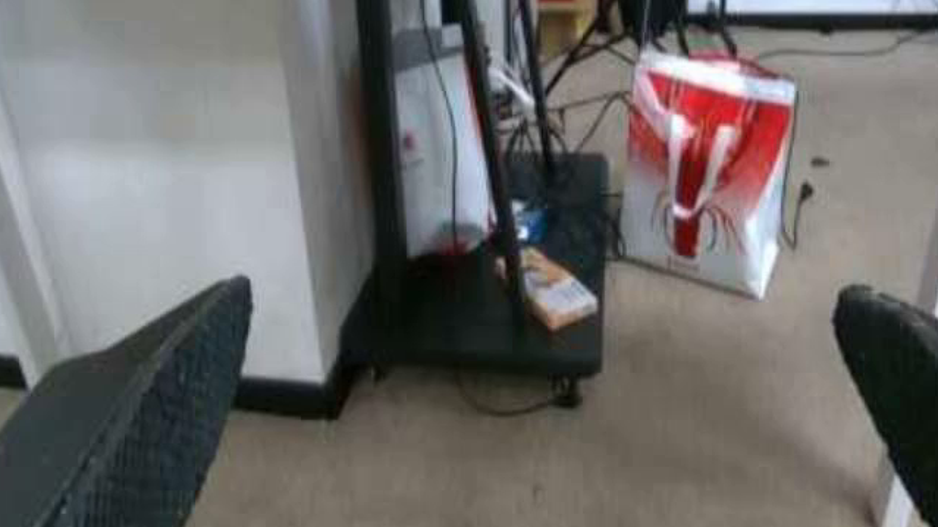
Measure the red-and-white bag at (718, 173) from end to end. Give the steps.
Real size: about 26.8 cm
Endpoints: (628, 162), (783, 181)
Size in pixels = sqrt((783 - 628)^2 + (181 - 162)^2) = 156 px
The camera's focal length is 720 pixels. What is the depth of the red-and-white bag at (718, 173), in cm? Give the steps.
Depth = focal length * real size / size in pixels = 720 * 26.8 / 156 = 123.7 cm
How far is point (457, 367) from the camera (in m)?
1.078
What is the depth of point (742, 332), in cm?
120.6
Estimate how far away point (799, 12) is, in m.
2.651
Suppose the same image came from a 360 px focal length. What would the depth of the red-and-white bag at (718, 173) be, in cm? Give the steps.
Depth = focal length * real size / size in pixels = 360 * 26.8 / 156 = 61.8 cm
